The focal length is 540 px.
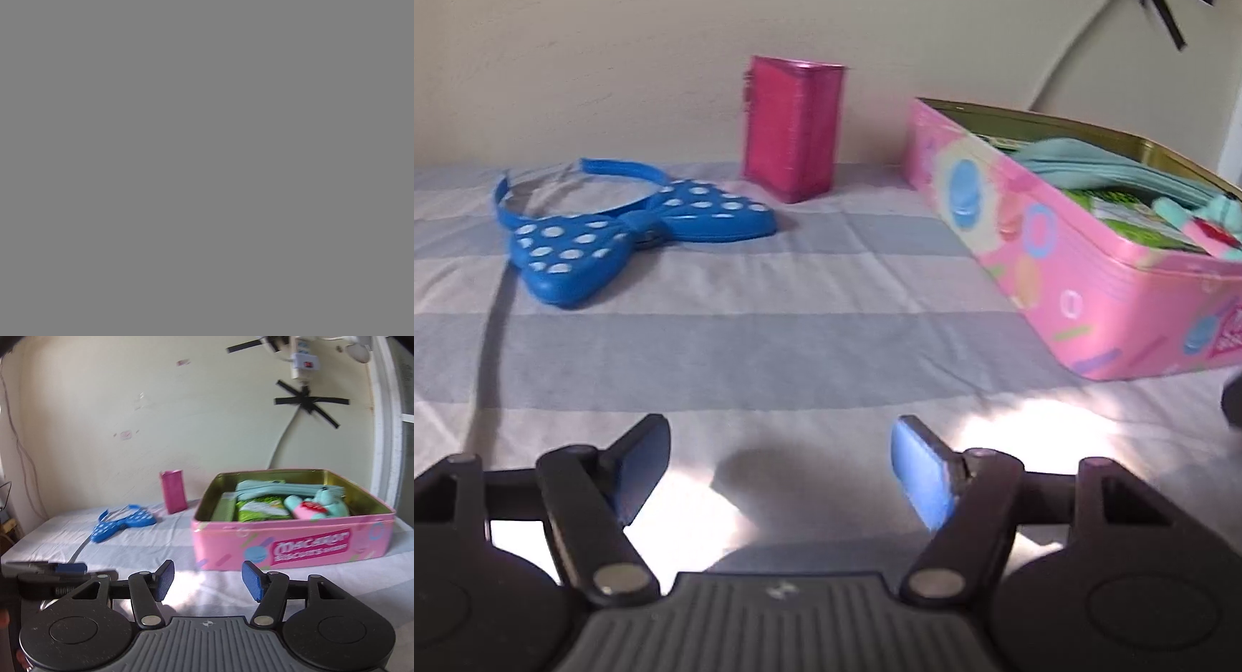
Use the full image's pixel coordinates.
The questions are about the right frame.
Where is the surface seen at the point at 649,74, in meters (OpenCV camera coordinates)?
(-0.140, -0.209, 0.373)

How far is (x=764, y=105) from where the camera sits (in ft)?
1.145

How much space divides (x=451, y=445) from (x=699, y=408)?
96 mm

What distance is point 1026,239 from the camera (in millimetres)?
265

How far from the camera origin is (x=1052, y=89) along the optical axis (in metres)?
0.457

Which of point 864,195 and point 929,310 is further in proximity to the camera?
point 864,195

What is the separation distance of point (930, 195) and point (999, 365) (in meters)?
0.195

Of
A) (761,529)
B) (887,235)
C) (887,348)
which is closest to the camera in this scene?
(761,529)

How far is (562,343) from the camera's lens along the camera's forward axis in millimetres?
209

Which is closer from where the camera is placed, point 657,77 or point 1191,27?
point 657,77

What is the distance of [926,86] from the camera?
43.2 cm

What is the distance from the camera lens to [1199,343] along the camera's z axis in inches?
9.20

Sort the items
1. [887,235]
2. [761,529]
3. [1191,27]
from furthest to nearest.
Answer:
[1191,27] → [887,235] → [761,529]

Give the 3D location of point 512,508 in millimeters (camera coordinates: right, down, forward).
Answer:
(-57, 33, 82)

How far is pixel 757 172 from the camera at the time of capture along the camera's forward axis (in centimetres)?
37.9

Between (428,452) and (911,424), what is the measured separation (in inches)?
6.49

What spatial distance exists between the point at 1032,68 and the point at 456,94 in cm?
52.3

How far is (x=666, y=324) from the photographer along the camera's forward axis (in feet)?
0.757

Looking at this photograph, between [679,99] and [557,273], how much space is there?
23.7 cm

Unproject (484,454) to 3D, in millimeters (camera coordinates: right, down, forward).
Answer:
(-119, 44, 157)

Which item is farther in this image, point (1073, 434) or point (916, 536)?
point (1073, 434)

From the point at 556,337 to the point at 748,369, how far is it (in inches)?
3.40

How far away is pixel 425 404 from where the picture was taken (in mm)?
166
